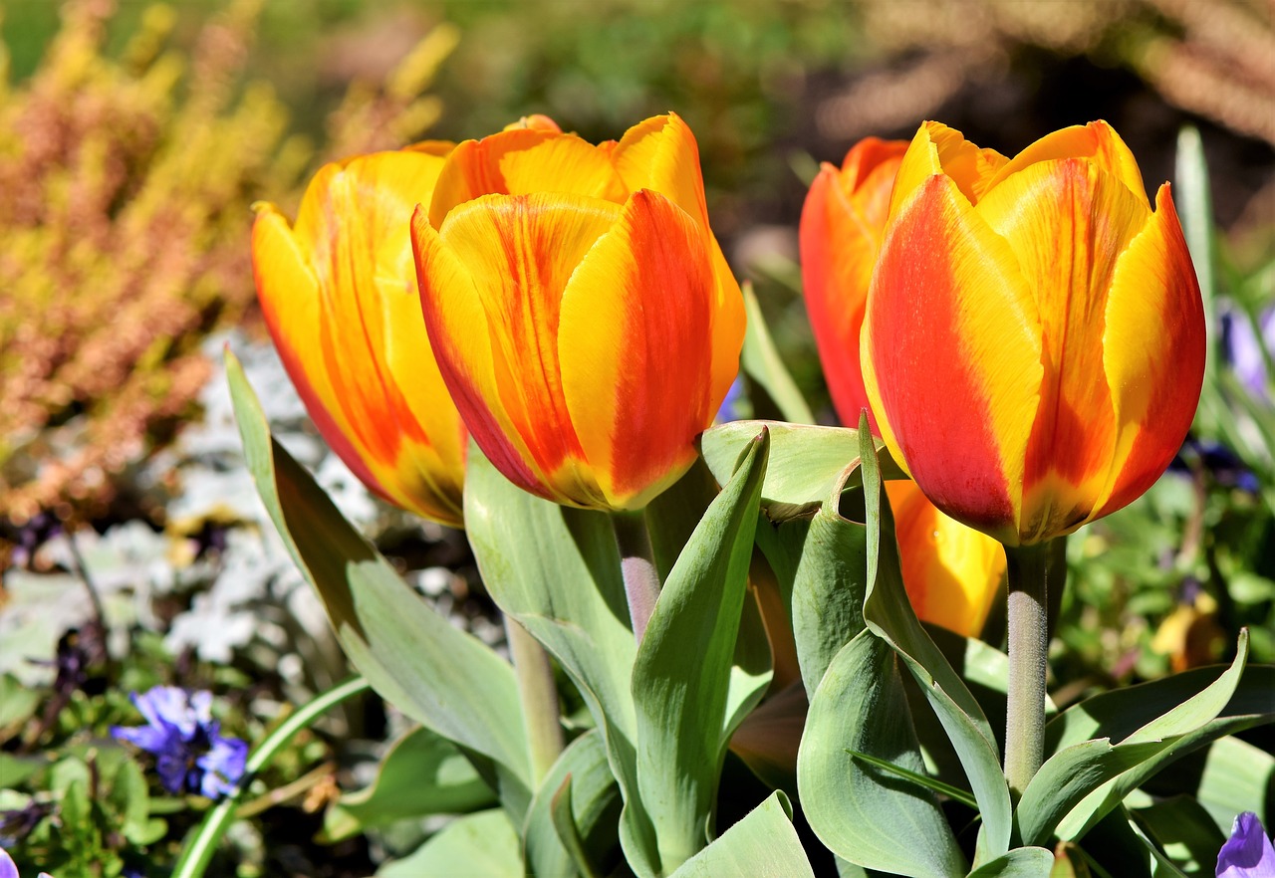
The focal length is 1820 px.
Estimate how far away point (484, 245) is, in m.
0.292
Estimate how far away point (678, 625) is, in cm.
31.2
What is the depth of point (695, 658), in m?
0.320
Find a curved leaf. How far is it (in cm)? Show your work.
Position in the image: (386, 615)
Opposite edges: (226, 355), (528, 799)
Apparent size = sqrt((528 - 226)**2 + (799 - 355)**2) = 537 px
Physical size ~ 11.1 cm
Distance from the camera = focal length * physical size / apparent size = 1820 * 11.1 / 537 = 37.6 cm
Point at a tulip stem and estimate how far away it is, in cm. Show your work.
Position in the image: (1028, 660)
Opposite edges: (1018, 795), (1030, 546)
Apparent size = sqrt((1030 - 1018)**2 + (795 - 546)**2) = 249 px
Physical size ~ 4.2 cm
Distance from the camera = focal length * physical size / apparent size = 1820 * 4.2 / 249 = 30.7 cm
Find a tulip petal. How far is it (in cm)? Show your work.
Position in the image: (1071, 311)
Opposite edges: (1064, 533), (1068, 162)
Apparent size = sqrt((1068 - 1064)**2 + (533 - 162)**2) = 371 px
Physical size ~ 5.7 cm
Distance from the camera = focal length * physical size / apparent size = 1820 * 5.7 / 371 = 28.0 cm
